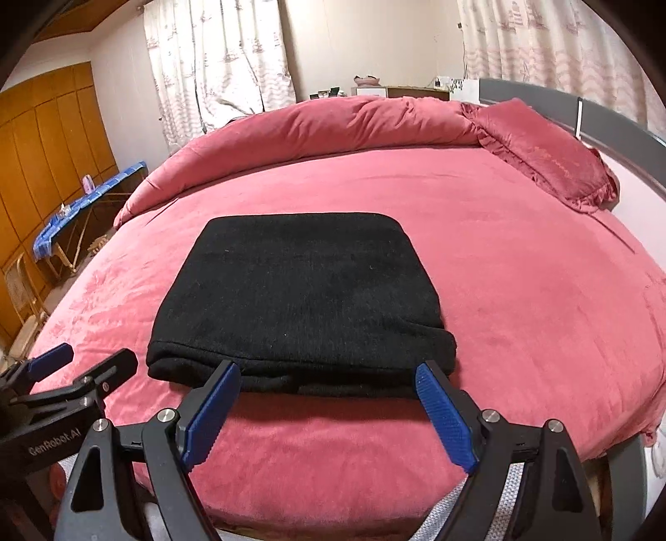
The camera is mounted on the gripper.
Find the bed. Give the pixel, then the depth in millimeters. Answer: (520,291), 322 mm
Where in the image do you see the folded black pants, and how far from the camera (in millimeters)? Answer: (298,300), 278 mm
